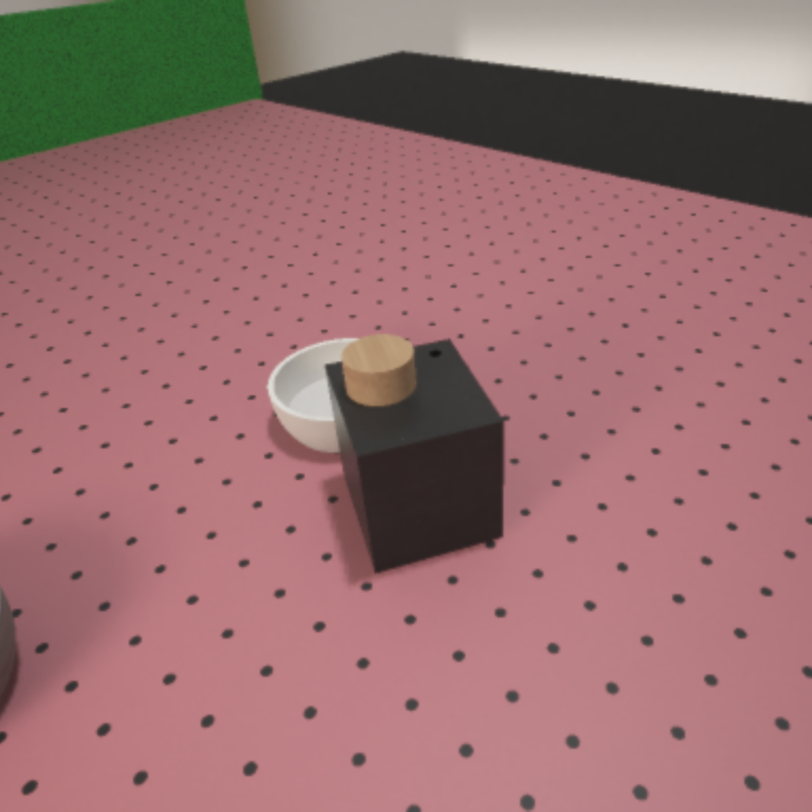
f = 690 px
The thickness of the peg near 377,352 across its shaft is 3 centimeters.
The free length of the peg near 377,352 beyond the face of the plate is 2 centimeters.
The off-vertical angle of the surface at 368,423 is 90 deg.
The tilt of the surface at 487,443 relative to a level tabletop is 90 deg.
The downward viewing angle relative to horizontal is 36 deg.
